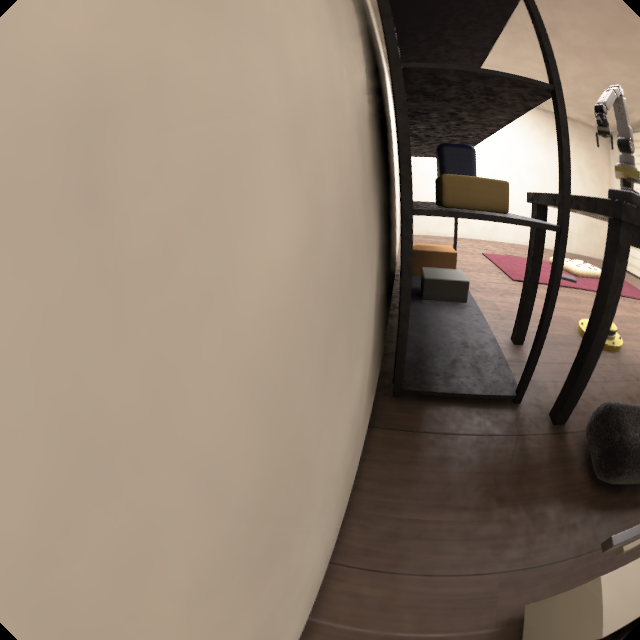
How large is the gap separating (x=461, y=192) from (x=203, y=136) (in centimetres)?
90.3

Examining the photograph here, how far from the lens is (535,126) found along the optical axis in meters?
2.653

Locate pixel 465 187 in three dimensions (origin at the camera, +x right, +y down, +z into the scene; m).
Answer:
(0.484, -0.440, 0.714)

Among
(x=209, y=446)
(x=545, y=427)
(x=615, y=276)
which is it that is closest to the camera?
(x=209, y=446)

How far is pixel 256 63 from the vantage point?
0.301 feet

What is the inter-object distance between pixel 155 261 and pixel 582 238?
618.0cm

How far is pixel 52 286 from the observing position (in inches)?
1.48

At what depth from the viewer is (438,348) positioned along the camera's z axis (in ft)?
3.588

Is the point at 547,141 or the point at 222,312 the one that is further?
the point at 547,141

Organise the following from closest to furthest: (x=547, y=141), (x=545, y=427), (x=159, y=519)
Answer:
(x=159, y=519) < (x=545, y=427) < (x=547, y=141)

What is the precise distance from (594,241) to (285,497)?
6383 mm

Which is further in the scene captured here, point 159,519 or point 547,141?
point 547,141

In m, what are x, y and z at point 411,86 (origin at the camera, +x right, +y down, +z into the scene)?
(0.283, -0.723, 0.561)

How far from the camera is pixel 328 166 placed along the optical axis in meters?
0.224

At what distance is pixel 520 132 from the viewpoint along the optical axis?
2.838 m

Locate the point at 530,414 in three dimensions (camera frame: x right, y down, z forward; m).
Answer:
(0.759, 0.341, 0.702)

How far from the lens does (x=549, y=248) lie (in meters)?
3.540

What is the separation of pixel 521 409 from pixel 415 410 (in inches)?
16.54

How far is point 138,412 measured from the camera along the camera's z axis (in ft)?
0.208

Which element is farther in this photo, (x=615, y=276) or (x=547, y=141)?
(x=547, y=141)

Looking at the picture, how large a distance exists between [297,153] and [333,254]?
0.117m

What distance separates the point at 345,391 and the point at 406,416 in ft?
1.829

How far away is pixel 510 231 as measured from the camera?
12.220 feet
